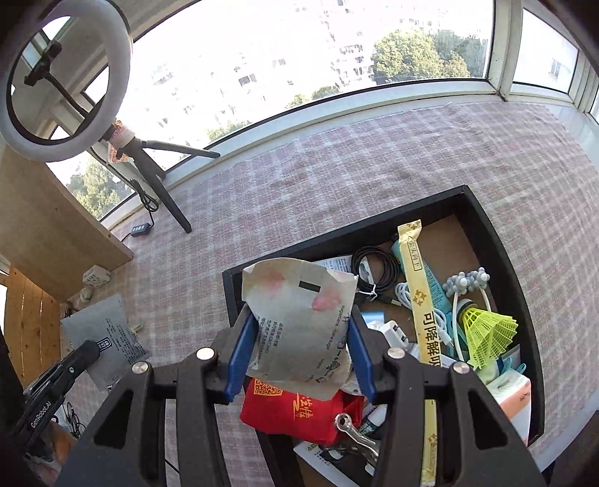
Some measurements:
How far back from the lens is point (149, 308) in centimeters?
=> 33.3 cm
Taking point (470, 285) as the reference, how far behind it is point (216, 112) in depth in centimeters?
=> 16.6 cm
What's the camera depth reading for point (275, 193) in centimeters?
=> 34.6 cm
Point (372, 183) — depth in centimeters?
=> 30.7 cm
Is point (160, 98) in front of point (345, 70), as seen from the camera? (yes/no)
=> yes
